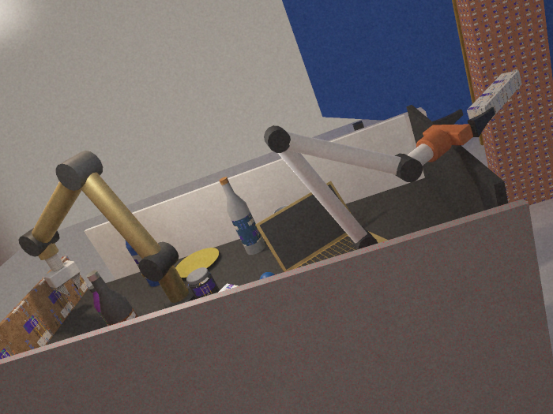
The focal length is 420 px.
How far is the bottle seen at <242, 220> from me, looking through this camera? 1.51m.
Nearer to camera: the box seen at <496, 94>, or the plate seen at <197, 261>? The box.
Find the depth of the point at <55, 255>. 1.57m.
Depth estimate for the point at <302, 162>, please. 0.98m.
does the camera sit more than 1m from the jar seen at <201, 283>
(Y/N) Y.
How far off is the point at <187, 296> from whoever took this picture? 1.40m.
